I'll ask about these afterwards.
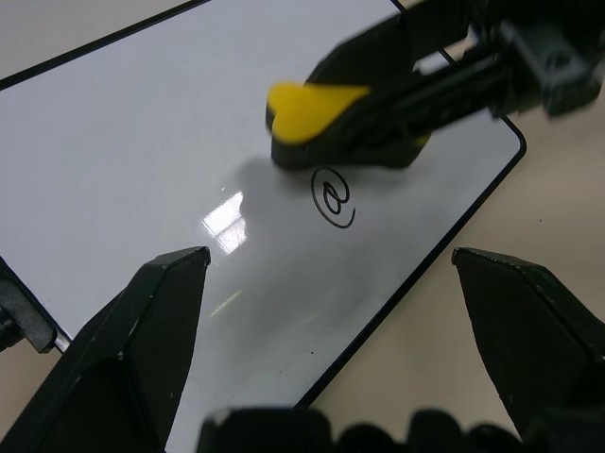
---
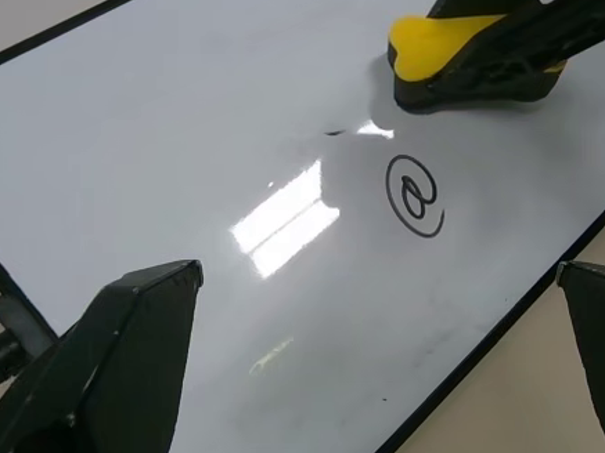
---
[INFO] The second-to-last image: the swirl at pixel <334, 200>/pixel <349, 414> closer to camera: pixel <349, 414>
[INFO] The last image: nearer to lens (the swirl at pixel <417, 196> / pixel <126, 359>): pixel <126, 359>
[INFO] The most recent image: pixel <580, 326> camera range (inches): 3.8
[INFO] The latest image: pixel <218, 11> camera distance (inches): 8.9
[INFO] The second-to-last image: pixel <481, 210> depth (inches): 8.7
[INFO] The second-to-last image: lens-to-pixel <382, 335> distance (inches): 7.0
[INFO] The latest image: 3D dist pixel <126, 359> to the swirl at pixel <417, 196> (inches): 6.2
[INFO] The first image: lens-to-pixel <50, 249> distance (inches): 5.9
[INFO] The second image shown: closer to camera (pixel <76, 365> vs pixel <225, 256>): pixel <76, 365>
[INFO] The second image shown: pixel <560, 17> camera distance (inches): 6.9
